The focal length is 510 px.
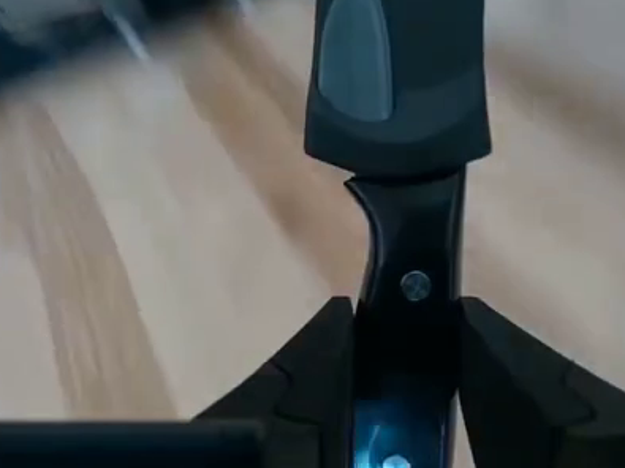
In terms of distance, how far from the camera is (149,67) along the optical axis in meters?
0.41

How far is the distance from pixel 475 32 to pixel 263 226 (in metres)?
0.20

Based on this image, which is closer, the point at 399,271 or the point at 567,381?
the point at 567,381

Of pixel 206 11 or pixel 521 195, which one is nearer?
pixel 521 195

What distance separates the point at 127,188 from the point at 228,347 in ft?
0.45

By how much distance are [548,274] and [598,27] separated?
194 mm

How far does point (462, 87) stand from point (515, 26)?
293 millimetres

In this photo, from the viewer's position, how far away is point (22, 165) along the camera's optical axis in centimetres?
36.4

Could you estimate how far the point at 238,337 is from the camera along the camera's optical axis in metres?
0.24

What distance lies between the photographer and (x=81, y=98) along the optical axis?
1.311ft

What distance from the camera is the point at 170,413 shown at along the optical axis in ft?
0.75

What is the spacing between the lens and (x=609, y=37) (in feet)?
1.00

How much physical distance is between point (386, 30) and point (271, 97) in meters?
0.27

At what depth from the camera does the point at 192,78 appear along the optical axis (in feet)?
1.25

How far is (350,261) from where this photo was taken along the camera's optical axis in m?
0.25

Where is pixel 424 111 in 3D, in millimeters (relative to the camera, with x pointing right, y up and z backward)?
(20, 21, -88)

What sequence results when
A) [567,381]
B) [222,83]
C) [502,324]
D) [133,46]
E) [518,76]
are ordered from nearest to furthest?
[567,381] < [502,324] < [518,76] < [222,83] < [133,46]

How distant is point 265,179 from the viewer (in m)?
0.30

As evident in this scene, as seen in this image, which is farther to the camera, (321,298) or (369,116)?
(321,298)

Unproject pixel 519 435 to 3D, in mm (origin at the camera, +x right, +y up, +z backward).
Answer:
(28, -28, -68)

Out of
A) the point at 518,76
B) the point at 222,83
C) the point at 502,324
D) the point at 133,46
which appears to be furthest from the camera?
the point at 133,46

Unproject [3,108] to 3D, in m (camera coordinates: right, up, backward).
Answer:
(-0.236, 0.097, -0.415)

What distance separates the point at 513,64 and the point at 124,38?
31.4 cm
